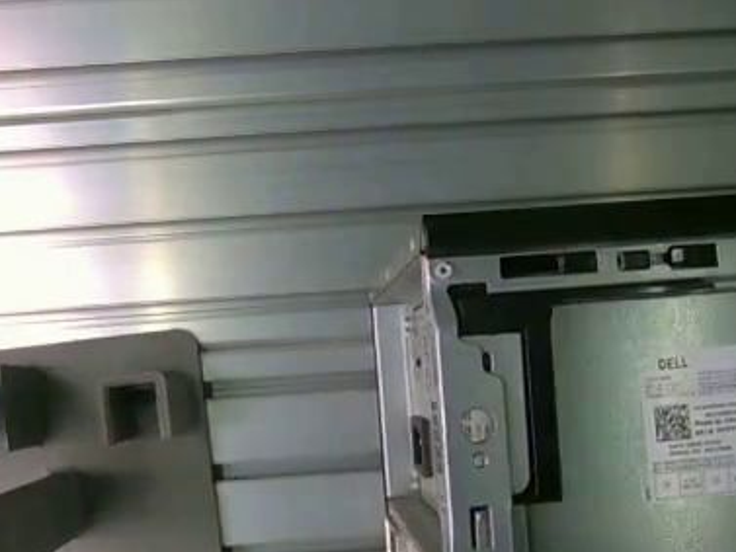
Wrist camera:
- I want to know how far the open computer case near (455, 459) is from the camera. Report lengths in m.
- Estimated at 0.199 m.
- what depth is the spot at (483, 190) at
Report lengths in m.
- 0.385 m or so.
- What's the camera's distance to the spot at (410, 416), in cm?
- Its depth is about 35.0 cm.
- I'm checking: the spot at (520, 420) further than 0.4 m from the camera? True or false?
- False.
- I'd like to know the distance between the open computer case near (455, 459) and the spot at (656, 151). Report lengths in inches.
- ~9.9 in
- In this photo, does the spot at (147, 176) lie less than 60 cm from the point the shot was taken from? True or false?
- True.
